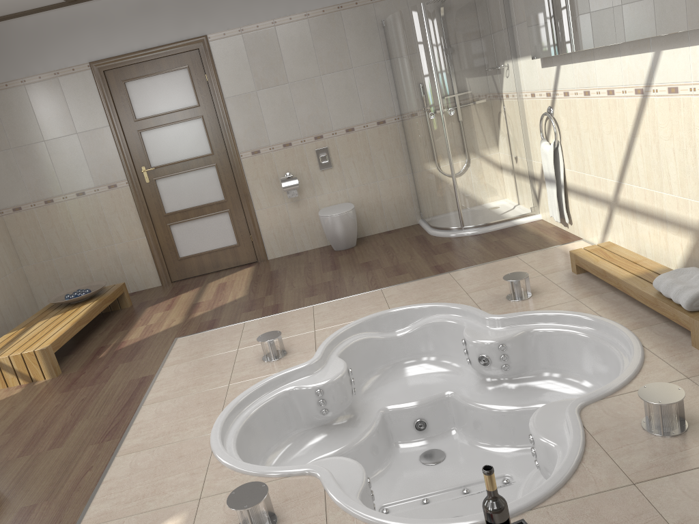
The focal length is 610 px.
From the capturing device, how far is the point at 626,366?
269cm

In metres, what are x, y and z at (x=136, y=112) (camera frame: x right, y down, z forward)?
(-1.95, -1.37, 5.54)

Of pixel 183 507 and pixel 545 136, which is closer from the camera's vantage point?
pixel 183 507

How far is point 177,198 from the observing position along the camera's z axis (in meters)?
5.76

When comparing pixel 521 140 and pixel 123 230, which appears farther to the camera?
pixel 123 230

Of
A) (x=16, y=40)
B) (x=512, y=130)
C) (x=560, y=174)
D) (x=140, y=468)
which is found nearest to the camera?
(x=140, y=468)

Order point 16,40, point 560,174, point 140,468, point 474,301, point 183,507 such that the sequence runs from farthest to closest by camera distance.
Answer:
point 16,40
point 560,174
point 474,301
point 140,468
point 183,507

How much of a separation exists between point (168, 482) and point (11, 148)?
424 centimetres

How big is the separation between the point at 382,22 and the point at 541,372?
3541 millimetres

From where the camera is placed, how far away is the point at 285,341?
12.4 feet

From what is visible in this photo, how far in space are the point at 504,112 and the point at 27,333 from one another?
4.06 meters

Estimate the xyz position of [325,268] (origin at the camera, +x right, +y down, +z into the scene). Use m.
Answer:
(-0.20, 0.06, 5.18)

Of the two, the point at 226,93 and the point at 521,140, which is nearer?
the point at 521,140

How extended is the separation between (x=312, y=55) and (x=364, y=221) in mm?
1613

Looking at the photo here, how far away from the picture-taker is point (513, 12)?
4653 millimetres

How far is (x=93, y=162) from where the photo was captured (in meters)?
5.59

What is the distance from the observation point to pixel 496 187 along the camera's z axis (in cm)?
506

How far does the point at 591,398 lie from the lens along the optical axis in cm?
241

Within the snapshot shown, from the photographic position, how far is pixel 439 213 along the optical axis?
17.4ft

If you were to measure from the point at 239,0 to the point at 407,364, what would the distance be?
358 cm

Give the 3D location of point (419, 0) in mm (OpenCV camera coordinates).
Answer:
(631, -2359, 5455)

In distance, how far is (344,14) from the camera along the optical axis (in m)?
5.44

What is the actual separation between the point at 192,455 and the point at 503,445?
5.41ft
